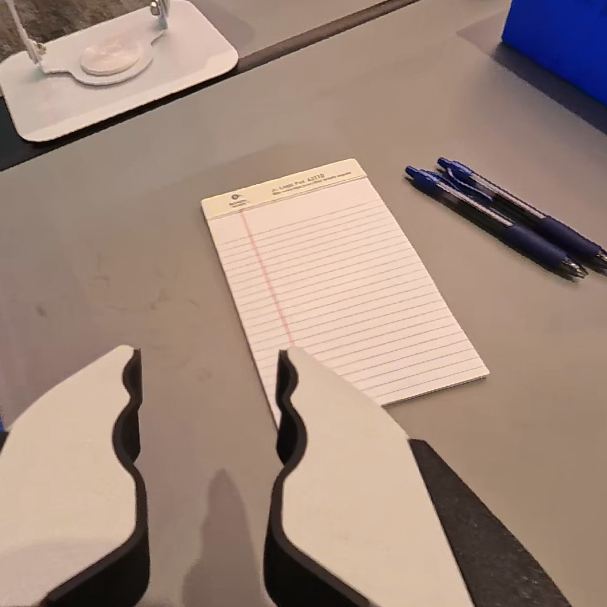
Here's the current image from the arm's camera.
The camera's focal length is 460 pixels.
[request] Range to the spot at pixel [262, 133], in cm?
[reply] Its depth is about 42.9 cm.
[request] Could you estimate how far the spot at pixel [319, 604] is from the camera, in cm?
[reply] That's 6.4 cm.
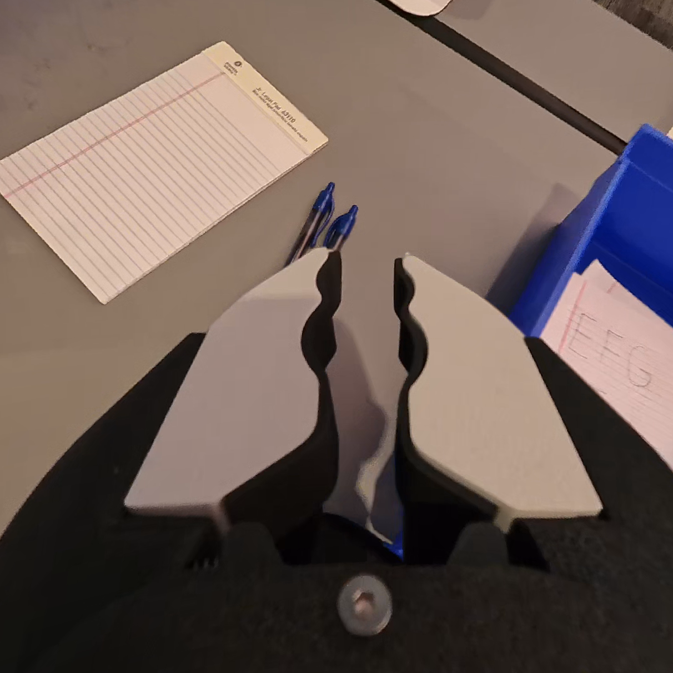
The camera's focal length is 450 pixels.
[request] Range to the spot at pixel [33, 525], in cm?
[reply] Its depth is about 6.5 cm.
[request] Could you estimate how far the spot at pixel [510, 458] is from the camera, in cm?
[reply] That's 6.9 cm.
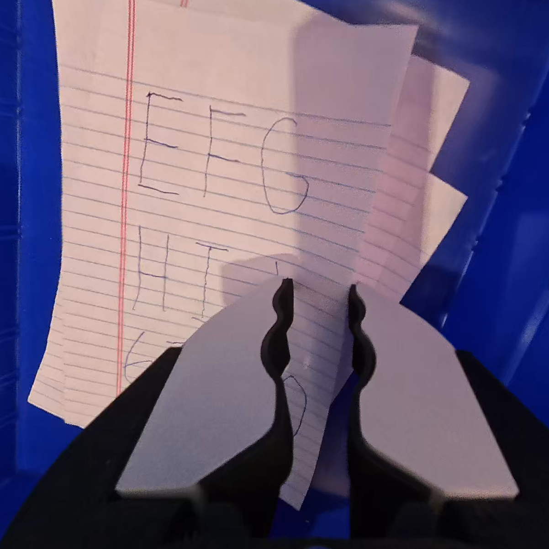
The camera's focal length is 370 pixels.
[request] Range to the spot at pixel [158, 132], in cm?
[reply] Its depth is about 15.2 cm.
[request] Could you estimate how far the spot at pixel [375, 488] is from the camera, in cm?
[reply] That's 6.5 cm.
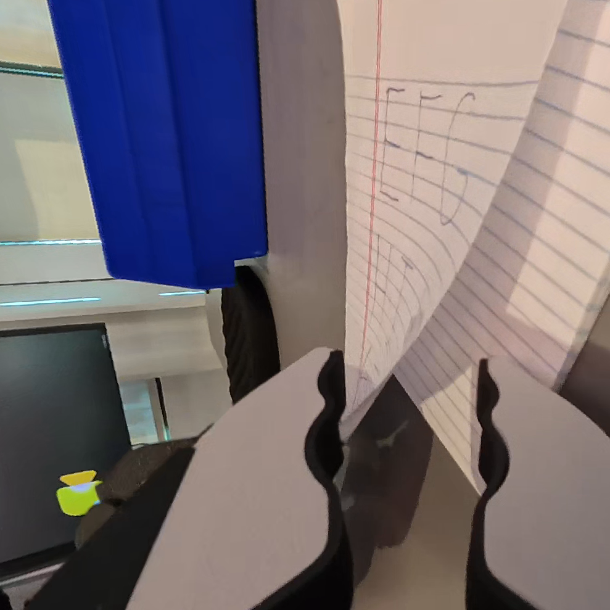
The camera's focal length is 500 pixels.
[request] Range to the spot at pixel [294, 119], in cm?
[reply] Its depth is about 29.6 cm.
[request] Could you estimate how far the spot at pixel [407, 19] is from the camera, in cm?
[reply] That's 16.9 cm.
